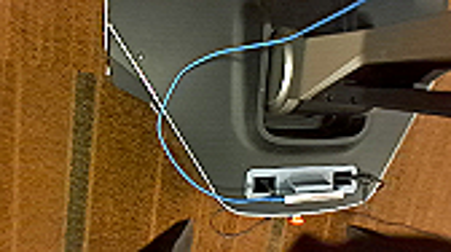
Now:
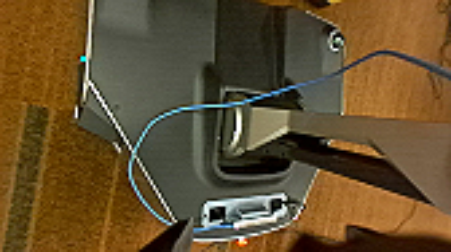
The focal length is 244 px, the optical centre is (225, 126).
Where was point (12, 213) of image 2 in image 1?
[72, 175]
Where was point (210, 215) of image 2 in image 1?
[256, 186]
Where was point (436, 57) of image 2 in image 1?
out of view
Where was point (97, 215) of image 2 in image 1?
[148, 183]
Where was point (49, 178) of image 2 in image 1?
[101, 144]
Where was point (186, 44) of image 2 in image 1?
out of view
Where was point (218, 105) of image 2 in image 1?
[262, 44]
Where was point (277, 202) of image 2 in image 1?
[344, 176]
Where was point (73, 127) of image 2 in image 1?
[118, 92]
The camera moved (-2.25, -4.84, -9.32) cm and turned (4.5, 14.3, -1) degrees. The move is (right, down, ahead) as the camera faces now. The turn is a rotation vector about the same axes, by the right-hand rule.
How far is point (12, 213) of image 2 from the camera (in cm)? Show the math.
Same point in image 1: (72, 175)
Lens distortion: small
Corrected for the turn = (72, 175) rotated by (-4.5, -14.3, 1) degrees = (-38, 205)
Shift in x = -38 - 12 = -50 px
Pixels from centre = -38 - 225 = -263 px
Depth = (focal length · move right - pixels from centre · move ahead) / shift = (244 · (-2.25) - (-263) · (-9.32)) / (-50) = (-549 - 2451.16) / (-50) = -3000.16 / (-50) = 60.0 cm
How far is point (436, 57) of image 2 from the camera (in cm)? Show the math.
Same point in image 1: out of view, so can't triangulate
Estimated depth ≈ 152.9 cm
